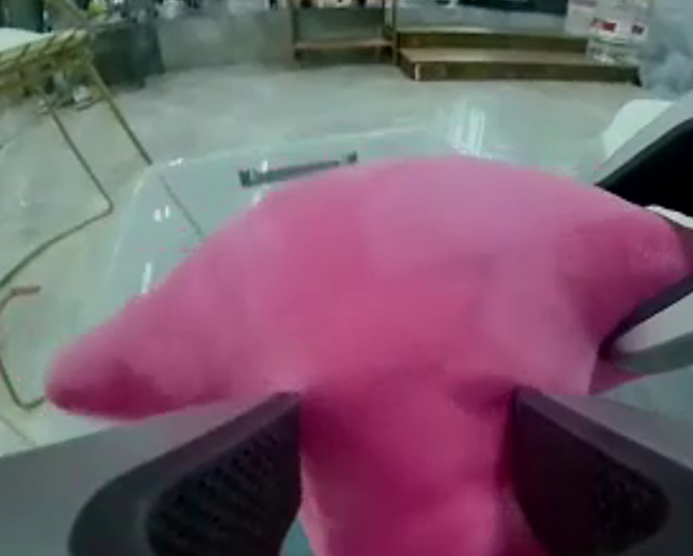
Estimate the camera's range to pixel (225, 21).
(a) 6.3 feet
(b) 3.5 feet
a

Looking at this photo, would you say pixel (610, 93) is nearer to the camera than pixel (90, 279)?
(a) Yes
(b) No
b

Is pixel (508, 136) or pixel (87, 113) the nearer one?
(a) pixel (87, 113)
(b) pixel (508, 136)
b

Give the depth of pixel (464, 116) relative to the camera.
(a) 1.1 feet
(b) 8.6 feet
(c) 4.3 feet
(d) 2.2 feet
c

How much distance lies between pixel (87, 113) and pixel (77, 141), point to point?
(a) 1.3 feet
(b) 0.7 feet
a

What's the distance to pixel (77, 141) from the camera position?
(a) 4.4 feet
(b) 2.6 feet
a

